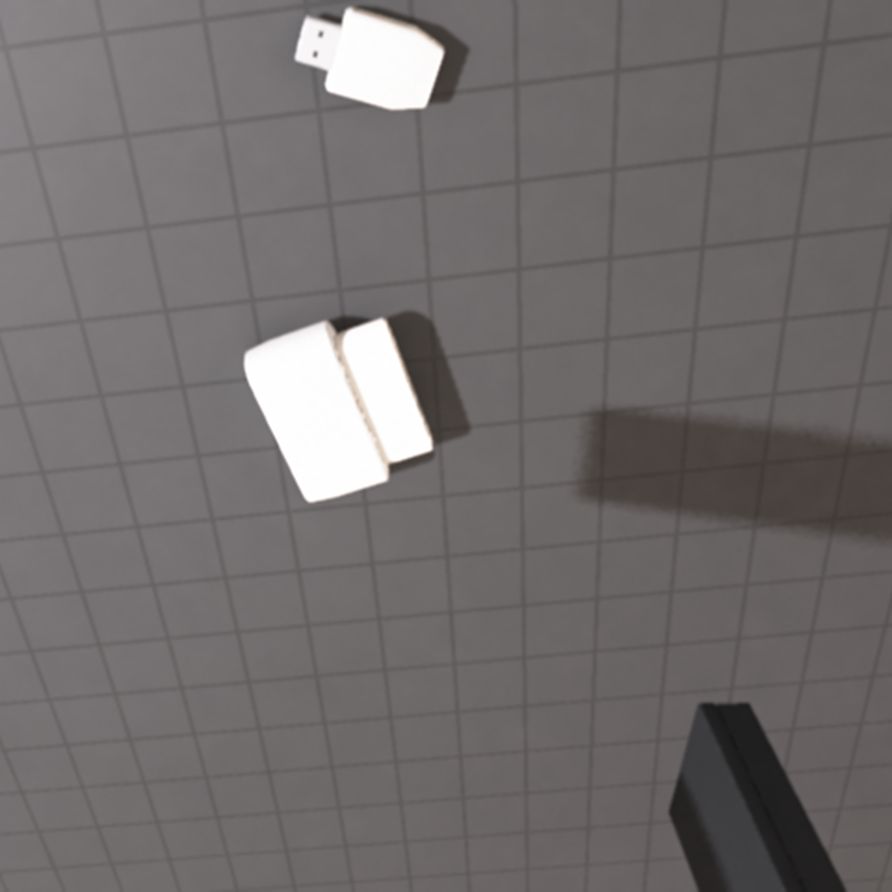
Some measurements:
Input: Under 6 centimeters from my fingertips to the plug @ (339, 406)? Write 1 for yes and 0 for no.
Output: 0
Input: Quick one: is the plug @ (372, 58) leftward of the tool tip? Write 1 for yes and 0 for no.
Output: 0
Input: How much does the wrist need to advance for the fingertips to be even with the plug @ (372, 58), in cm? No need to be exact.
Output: Approximately 10 centimeters
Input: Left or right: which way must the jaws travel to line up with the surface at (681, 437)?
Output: Right
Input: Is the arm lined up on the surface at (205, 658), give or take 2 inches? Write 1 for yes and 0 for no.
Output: 0
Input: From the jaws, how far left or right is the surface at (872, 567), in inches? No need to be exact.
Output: Right: 6 inches
